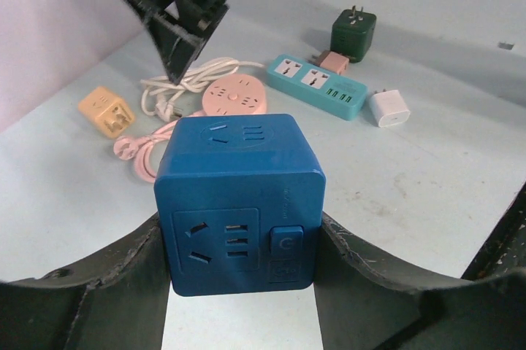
Q1. the blue cube-shaped plug adapter at (239, 182) how wide
Answer in centimeters.
A1. 5.7

Q2. Report the depth value at the blue cube-shaped plug adapter at (239, 182). Answer in centimeters.
A2. 10.4

